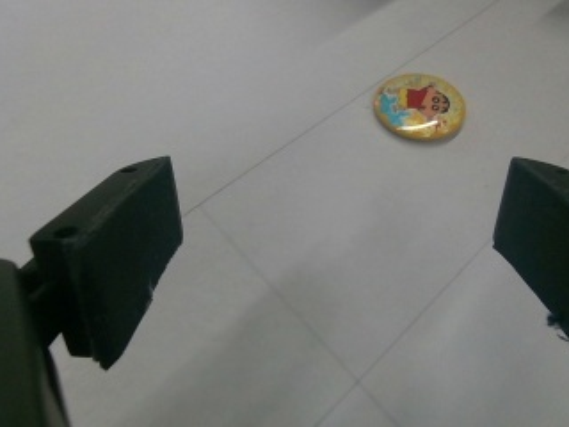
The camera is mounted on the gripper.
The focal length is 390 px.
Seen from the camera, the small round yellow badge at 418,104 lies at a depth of 18 centimetres.
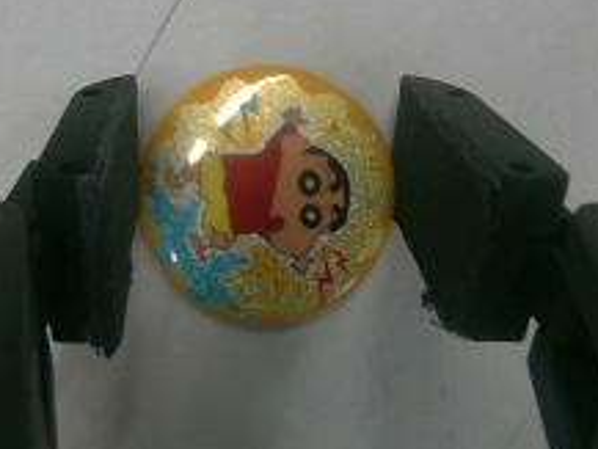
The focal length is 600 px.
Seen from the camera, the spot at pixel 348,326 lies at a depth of 11 centimetres.
